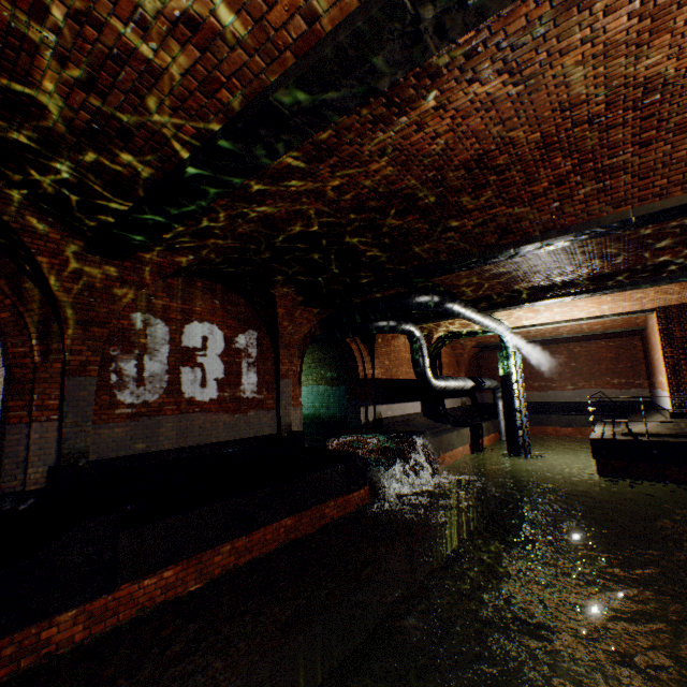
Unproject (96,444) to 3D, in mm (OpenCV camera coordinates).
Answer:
(-4710, 1931, 6539)

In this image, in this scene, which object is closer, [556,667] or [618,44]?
[618,44]

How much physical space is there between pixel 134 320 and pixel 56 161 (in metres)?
3.80

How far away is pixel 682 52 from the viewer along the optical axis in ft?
10.4

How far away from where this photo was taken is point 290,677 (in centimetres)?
670

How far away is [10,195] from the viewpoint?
15.5ft

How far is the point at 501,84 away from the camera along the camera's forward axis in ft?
10.9

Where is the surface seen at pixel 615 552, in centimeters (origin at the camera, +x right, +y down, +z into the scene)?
(860, 660, 1086)

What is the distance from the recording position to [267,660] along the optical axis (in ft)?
20.8

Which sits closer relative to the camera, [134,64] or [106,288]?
[134,64]

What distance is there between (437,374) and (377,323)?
960cm

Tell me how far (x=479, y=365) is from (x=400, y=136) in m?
24.0

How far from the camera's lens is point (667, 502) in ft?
33.6

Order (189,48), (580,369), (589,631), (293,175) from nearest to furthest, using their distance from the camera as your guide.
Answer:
1. (189,48)
2. (293,175)
3. (589,631)
4. (580,369)

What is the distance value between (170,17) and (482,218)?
4.94 m

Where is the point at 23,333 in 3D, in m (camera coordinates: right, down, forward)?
(-5.52, -0.18, 5.92)

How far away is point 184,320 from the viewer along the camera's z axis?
8.18 metres

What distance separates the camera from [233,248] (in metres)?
6.95

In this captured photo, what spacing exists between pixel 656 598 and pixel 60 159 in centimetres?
1679

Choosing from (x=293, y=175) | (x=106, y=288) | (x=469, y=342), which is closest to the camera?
(x=293, y=175)

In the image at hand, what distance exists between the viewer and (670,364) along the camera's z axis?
12102 mm

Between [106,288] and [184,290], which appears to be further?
[184,290]

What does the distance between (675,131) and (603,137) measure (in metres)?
0.77
